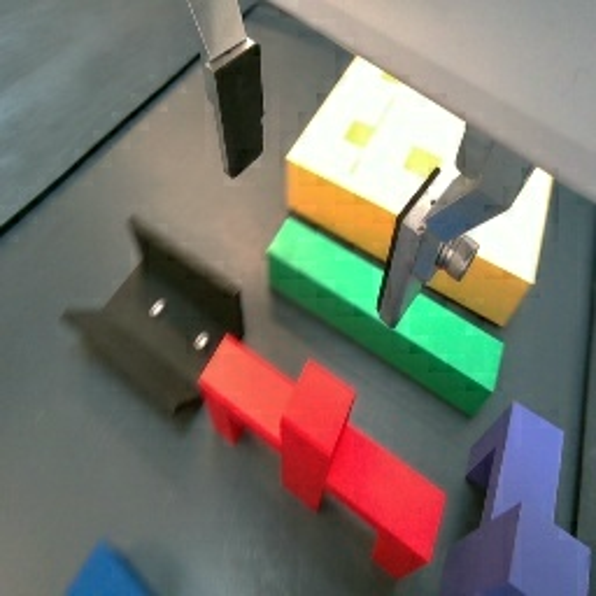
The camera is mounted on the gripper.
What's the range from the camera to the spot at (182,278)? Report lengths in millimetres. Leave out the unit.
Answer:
320
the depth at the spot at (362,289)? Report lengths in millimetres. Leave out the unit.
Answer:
306
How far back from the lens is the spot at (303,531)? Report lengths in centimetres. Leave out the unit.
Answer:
25.7
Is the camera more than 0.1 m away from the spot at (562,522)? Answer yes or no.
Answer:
Yes
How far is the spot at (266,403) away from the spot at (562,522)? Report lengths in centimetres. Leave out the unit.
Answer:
22.8
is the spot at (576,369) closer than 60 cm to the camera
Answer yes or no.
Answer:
Yes
